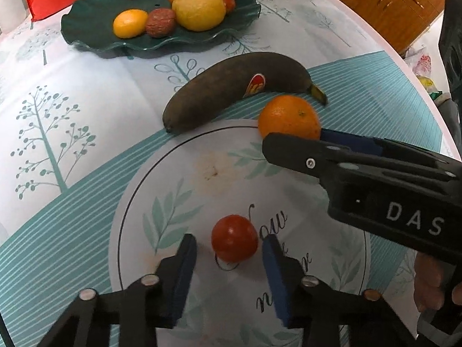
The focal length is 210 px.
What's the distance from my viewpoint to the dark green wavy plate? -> ~14cm
